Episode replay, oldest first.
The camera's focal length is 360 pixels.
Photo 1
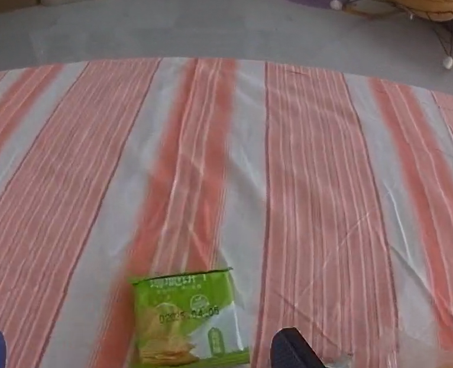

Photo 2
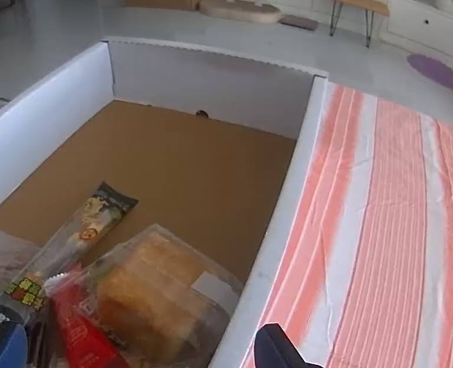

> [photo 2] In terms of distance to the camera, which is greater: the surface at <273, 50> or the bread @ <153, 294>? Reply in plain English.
Of the surface at <273, 50> and the bread @ <153, 294>, the one farther from the camera is the surface at <273, 50>.
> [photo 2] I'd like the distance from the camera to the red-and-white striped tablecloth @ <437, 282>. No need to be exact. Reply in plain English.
The range from the camera to the red-and-white striped tablecloth @ <437, 282> is 322 millimeters.
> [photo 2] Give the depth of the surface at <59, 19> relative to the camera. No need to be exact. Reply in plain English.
Seen from the camera, the surface at <59, 19> lies at a depth of 2602 millimeters.
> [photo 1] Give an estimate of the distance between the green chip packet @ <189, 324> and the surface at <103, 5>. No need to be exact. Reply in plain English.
The estimated distance from the surface at <103, 5> to the green chip packet @ <189, 324> is 2211 millimeters.
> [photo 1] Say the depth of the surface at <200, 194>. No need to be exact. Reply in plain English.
The distance from the camera to the surface at <200, 194> is 238 millimeters.
